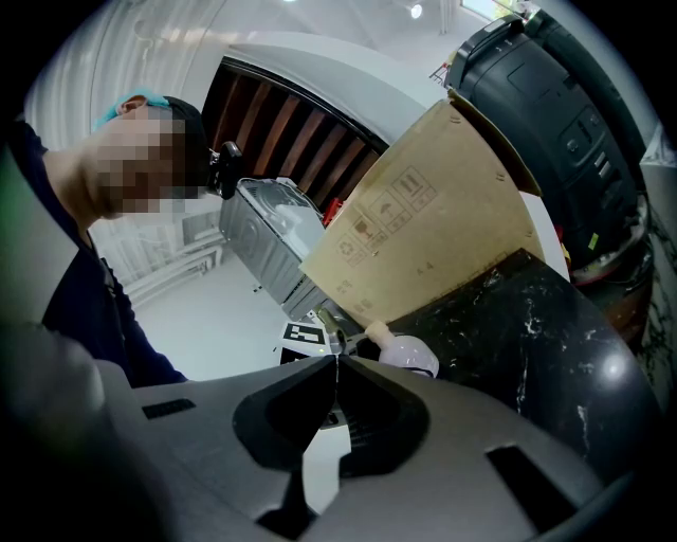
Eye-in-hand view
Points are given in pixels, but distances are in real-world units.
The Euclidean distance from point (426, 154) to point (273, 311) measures 2.677 m.
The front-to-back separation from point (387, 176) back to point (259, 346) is 1.791 m.
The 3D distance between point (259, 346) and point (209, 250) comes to 1.553 m.
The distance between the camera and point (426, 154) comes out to 0.209 m.
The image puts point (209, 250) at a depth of 1.896 m.
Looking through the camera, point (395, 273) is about 0.340 m away.
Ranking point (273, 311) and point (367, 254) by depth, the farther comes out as point (273, 311).
